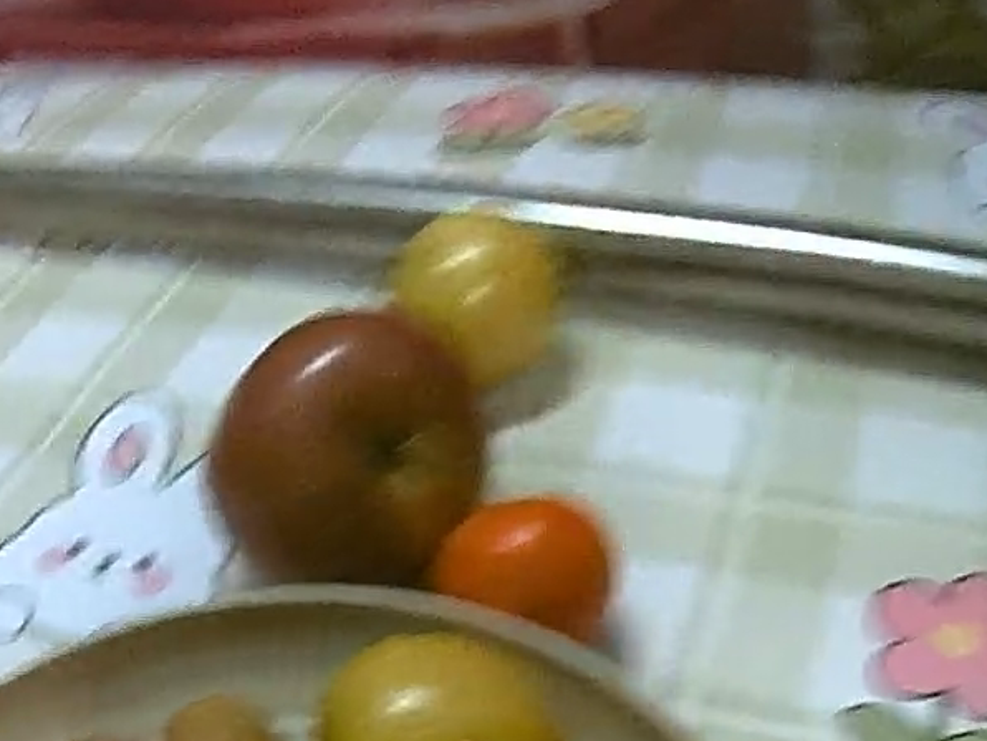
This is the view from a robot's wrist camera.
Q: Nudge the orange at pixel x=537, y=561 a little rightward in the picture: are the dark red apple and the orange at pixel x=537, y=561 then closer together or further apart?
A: further apart
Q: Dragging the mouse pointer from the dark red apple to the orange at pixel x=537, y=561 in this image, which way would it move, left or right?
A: right
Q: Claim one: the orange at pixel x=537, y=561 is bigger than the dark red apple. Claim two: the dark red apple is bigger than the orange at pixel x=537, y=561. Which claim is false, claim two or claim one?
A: claim one
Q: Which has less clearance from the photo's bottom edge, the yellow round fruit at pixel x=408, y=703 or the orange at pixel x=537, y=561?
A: the yellow round fruit
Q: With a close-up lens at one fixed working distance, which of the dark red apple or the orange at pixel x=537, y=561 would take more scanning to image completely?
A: the dark red apple
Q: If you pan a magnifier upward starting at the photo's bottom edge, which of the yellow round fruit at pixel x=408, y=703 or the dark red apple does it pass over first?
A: the yellow round fruit
